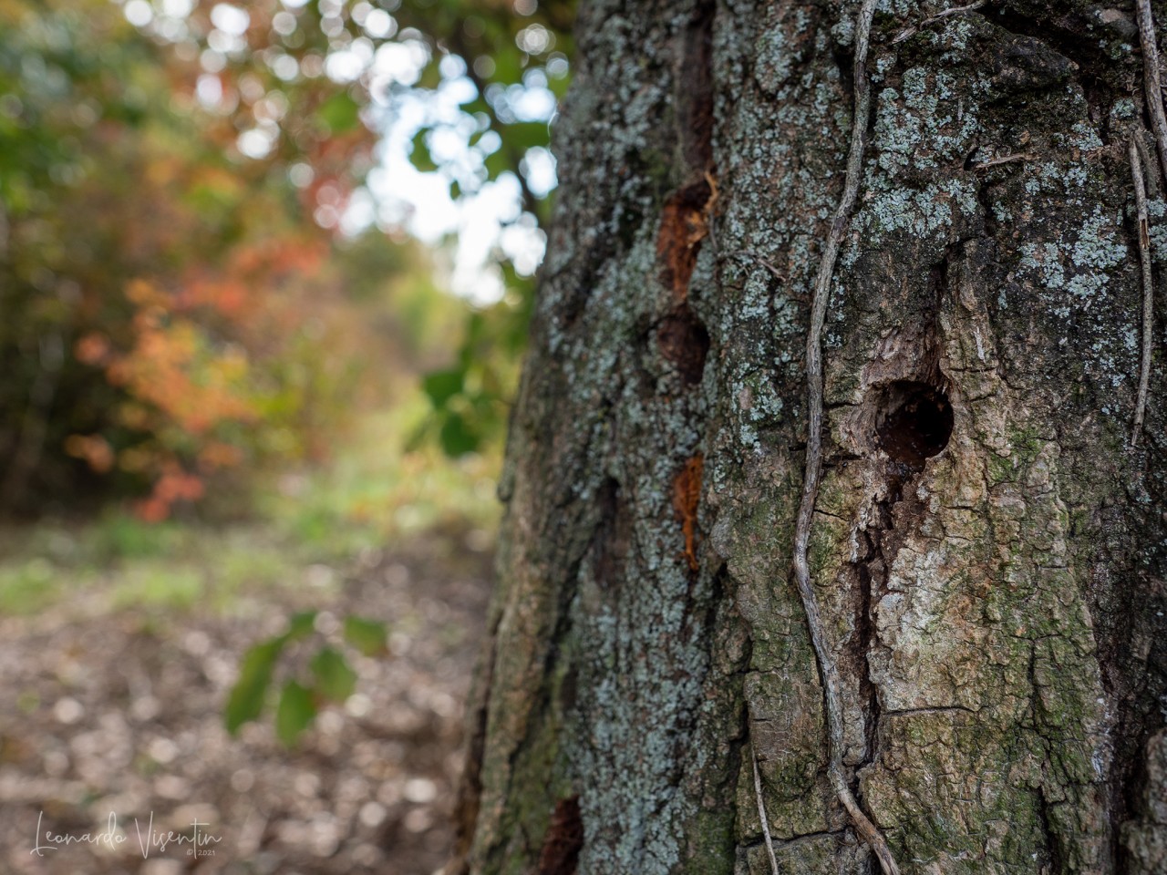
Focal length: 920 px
Measured end to end, the small leafy sprout in foreground located at <296, 686> is approximately 14.5 centimeters.
The real-world length of the green leaf located at <253, 684> comes to approximately 8.3 centimeters.
